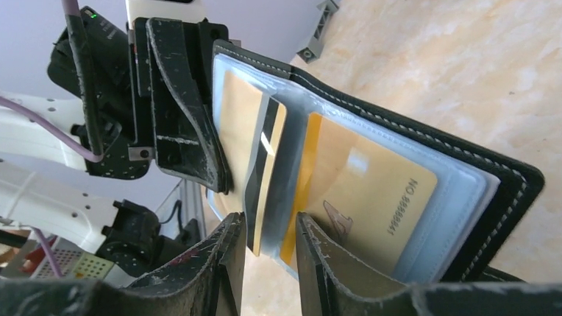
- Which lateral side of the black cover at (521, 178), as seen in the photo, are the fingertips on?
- left
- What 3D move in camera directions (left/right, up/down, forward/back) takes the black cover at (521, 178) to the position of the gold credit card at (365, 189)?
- left: 3.5cm, down: 0.4cm and forward: 3.2cm
